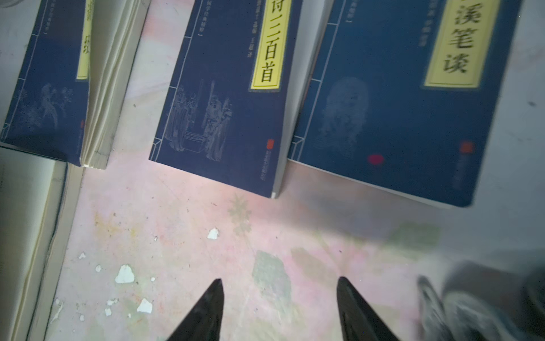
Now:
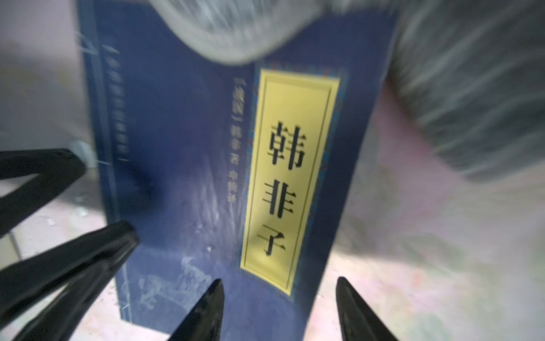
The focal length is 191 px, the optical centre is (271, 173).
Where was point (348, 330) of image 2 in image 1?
on the gripper
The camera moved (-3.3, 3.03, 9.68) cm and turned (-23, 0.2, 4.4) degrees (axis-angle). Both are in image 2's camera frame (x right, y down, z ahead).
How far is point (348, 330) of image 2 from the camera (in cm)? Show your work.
In image 1: it moves with the camera, so can't triangulate
Depth ~ 7.8 cm
